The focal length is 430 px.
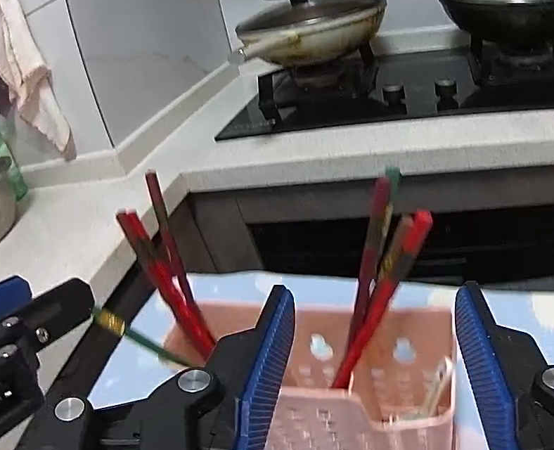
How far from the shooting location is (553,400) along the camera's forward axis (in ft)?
0.215

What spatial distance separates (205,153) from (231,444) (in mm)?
736

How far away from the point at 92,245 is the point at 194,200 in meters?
0.223

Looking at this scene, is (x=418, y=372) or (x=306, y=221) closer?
(x=418, y=372)

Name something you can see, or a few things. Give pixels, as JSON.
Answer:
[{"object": "holder", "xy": [365, 413]}]

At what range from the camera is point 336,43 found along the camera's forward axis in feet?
2.476

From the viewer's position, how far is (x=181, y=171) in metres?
0.741

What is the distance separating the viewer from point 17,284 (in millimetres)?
196

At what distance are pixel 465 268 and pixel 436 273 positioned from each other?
0.054 metres

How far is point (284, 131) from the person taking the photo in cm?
75.7

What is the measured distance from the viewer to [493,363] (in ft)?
0.269

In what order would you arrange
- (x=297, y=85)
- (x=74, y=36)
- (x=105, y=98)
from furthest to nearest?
(x=297, y=85) > (x=105, y=98) > (x=74, y=36)

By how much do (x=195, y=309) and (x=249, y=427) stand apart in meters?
0.239

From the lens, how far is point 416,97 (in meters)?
0.735

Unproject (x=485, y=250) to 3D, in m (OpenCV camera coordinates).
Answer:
(0.347, 0.048, 0.672)

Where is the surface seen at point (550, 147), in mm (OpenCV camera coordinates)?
(379, -106, 516)

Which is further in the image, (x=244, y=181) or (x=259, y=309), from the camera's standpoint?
(x=244, y=181)

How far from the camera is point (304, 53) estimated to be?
2.506 feet
